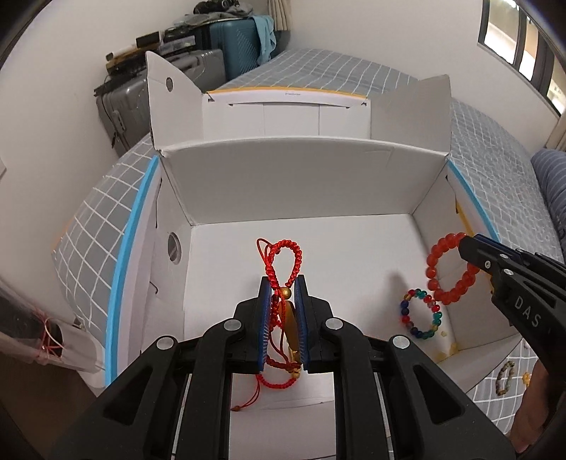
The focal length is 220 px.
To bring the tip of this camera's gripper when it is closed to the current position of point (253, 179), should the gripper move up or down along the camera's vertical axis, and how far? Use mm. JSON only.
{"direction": "up", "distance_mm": 89}

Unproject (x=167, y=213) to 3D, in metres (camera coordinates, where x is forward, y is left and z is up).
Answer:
(0.194, 0.112, 0.019)

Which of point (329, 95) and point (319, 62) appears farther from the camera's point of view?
point (319, 62)

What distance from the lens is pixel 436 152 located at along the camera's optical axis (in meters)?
0.198

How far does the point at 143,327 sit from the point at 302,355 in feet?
0.405

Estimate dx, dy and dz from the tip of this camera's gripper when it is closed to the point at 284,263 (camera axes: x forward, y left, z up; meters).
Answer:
(0.114, -0.004, 0.000)

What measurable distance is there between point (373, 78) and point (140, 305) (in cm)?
101.2

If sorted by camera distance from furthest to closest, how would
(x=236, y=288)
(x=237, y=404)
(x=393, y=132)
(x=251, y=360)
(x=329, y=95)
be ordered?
1. (x=329, y=95)
2. (x=393, y=132)
3. (x=236, y=288)
4. (x=237, y=404)
5. (x=251, y=360)

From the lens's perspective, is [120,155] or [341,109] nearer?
[341,109]

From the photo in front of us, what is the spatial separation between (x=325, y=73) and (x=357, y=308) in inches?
34.71

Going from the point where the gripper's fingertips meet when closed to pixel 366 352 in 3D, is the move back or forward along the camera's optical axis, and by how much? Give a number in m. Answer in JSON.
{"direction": "back", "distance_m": 0.072}

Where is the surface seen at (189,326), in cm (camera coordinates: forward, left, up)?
(20.0, 9.7, -9.9)

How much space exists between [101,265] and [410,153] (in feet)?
1.371

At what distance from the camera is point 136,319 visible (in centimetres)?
11.4

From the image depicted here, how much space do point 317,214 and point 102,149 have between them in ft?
2.625

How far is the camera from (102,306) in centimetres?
20.0

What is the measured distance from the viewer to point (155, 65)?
146 millimetres

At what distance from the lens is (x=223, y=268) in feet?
0.782

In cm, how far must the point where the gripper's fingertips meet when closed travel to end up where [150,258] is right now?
10.6

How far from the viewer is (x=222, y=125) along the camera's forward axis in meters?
0.363

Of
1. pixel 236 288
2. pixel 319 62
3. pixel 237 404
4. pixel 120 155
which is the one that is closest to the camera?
pixel 237 404

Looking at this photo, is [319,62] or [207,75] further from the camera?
[319,62]

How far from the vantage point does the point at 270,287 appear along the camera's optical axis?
11.1 cm

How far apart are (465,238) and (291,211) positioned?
0.643ft

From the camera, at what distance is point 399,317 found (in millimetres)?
210

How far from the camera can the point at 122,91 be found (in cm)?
36.7

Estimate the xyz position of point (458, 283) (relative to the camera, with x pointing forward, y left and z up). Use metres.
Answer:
(0.139, -0.156, -0.045)
